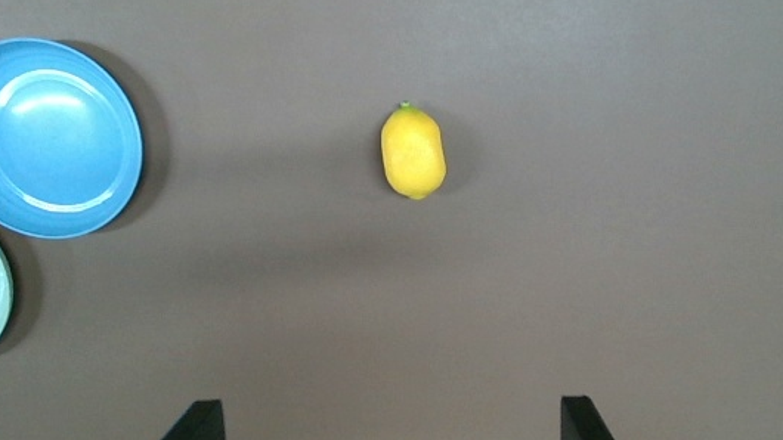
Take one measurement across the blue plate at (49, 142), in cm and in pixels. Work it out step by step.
True span ≈ 19.5 cm
Edges: (48, 42), (48, 236)
Apparent span = 236 - 42 = 194 px
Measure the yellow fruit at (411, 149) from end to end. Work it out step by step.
True span ≈ 9.3 cm
Edges: (404, 102), (419, 198)
Apparent span = √((419 - 404)² + (198 - 102)²) = 97 px
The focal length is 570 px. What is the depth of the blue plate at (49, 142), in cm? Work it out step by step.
Distance = focal length · true span / apparent span = 570 · 19.5 / 194 = 57.3 cm
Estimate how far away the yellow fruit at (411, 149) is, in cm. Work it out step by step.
Distance = focal length · true span / apparent span = 570 · 9.3 / 97 = 54.6 cm
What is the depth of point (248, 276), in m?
0.614
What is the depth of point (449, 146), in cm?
57.9
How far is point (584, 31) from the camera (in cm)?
55.2
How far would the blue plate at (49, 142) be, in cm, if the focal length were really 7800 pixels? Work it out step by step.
Distance = focal length · true span / apparent span = 7800 · 19.5 / 194 = 784.0 cm
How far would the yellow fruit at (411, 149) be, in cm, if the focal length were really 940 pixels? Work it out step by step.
Distance = focal length · true span / apparent span = 940 · 9.3 / 97 = 90.1 cm
